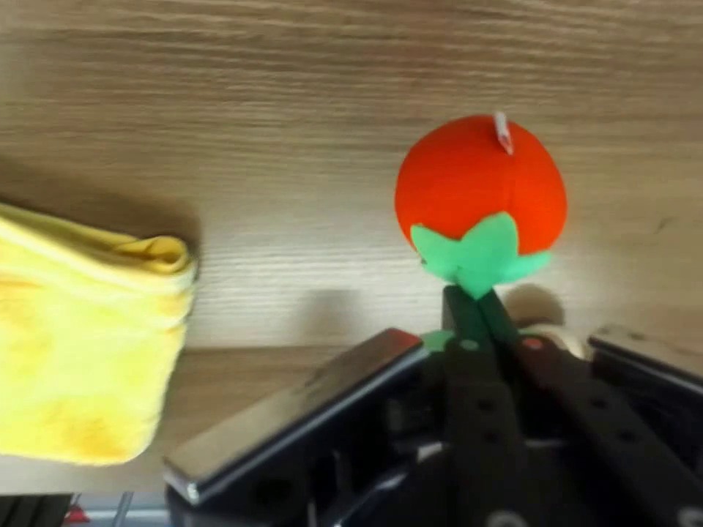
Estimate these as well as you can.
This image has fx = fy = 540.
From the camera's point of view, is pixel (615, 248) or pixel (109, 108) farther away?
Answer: Pixel (615, 248).
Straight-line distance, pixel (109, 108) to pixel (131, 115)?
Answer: Approximately 1 centimeter.
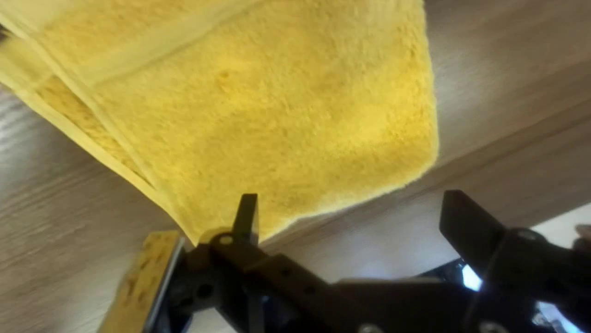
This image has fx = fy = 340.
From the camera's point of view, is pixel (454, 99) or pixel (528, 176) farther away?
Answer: Pixel (528, 176).
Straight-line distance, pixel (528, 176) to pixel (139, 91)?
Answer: Approximately 31 centimeters.
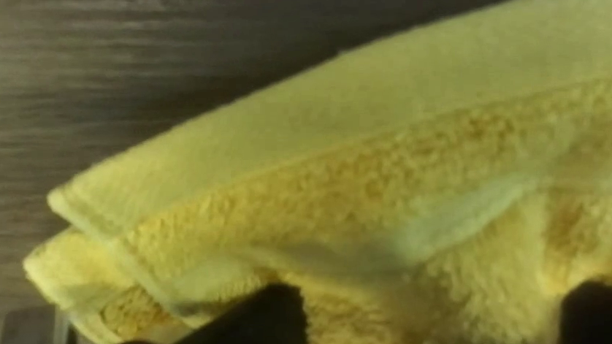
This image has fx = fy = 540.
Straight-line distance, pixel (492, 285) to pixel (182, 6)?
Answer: Approximately 10 centimeters.
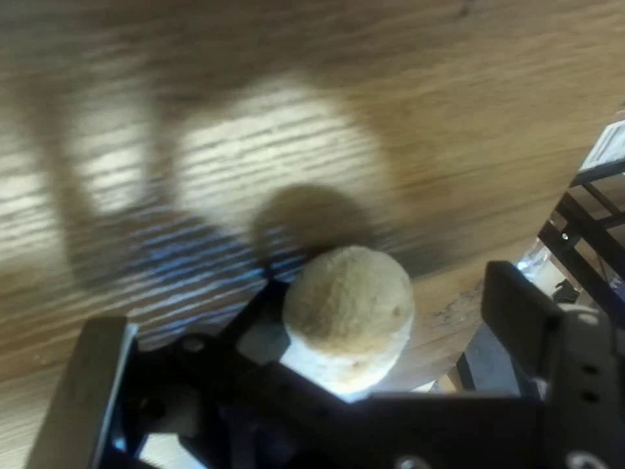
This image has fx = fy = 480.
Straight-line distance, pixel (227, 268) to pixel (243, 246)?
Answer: Approximately 1 centimeter.
